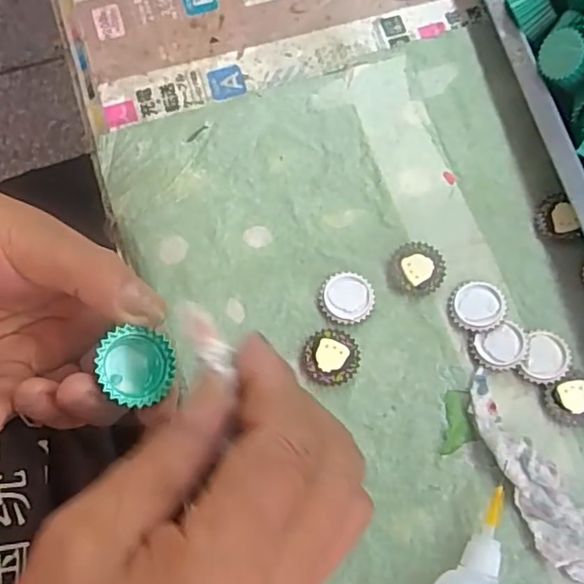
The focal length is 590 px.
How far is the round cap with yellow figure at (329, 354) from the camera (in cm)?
29.8
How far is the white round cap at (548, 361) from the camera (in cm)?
29.8
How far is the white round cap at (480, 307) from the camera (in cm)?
30.4
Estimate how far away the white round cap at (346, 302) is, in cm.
30.5
